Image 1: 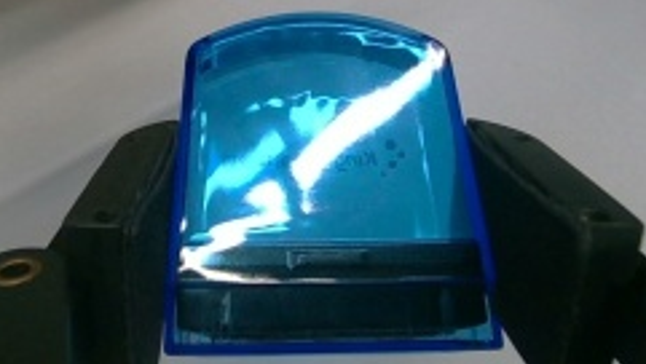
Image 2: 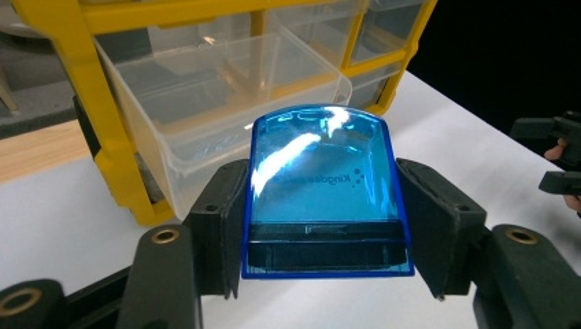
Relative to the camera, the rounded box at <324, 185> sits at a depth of ninety-one millimetres.
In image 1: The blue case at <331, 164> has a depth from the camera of ninety-three millimetres.
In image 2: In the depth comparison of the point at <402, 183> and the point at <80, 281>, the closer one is the point at <402, 183>.
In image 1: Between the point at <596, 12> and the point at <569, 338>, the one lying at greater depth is the point at <596, 12>.
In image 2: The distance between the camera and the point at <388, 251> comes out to eighty-two millimetres.
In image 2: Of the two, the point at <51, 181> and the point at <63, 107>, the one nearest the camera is the point at <51, 181>.
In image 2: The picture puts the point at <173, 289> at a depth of fifty-three millimetres.
